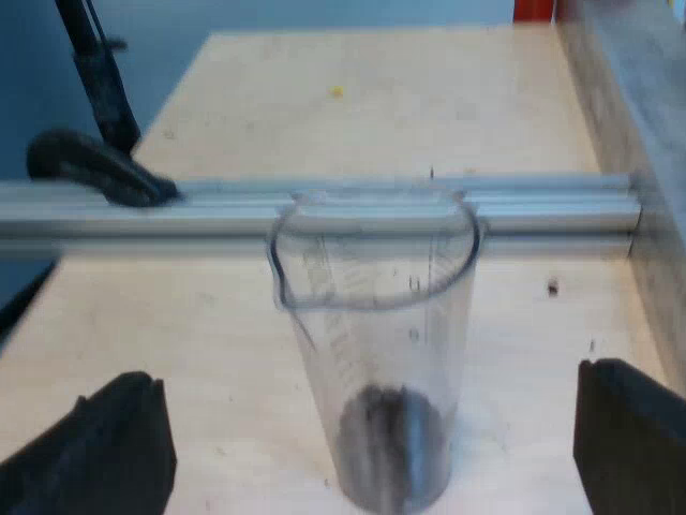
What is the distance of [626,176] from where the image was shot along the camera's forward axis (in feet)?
0.995

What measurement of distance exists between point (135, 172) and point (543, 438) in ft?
0.710

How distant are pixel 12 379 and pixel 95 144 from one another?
0.115 meters

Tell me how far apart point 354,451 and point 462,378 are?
3.10 inches

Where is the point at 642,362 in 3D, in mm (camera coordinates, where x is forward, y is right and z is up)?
(260, 115, -35)

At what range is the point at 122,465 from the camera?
0.101m

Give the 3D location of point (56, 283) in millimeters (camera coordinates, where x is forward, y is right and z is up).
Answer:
(320, -144, -5)

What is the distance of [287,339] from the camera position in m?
0.282

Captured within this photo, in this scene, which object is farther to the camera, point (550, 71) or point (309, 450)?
point (550, 71)

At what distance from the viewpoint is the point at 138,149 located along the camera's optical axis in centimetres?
40.9

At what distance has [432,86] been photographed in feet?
1.460

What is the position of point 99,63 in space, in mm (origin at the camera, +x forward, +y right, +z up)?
(687, -264, 220)

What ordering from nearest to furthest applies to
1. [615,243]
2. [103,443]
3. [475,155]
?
1. [103,443]
2. [615,243]
3. [475,155]

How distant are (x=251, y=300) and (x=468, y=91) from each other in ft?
0.742

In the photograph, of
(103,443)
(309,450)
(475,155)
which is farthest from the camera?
(475,155)

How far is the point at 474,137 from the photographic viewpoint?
39.3 cm

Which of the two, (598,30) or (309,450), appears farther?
(598,30)

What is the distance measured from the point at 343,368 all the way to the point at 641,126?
21.2cm

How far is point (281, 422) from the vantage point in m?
0.251

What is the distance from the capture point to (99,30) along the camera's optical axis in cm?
68.3

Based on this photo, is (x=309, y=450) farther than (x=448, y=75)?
No

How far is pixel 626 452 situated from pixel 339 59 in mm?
431

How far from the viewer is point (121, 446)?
101mm
